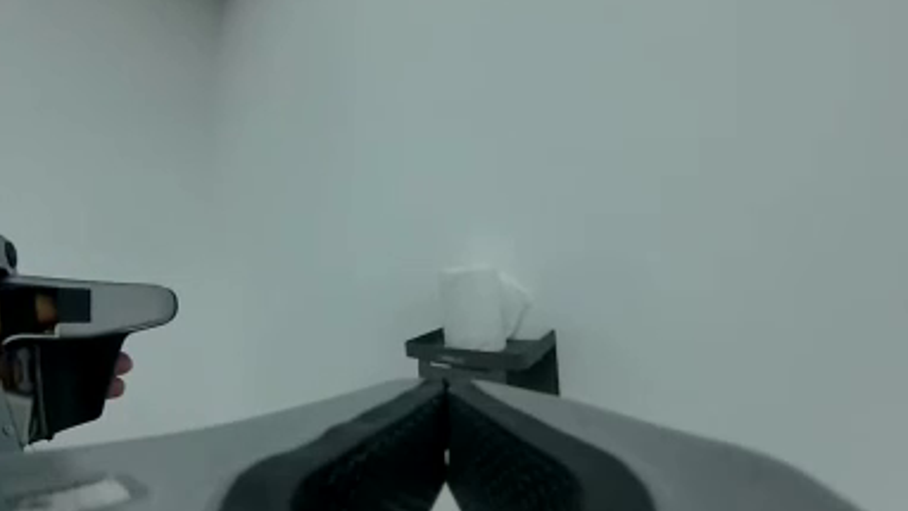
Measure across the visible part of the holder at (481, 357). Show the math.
Physical size ~ 18.8 cm
Opposite edges: (416, 360), (557, 363)
Size in pixels = sqrt((557 - 416)**2 + (363 - 360)**2) = 141 px
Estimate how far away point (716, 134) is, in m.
0.348
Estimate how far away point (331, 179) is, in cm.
73.5
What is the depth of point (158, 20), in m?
1.075
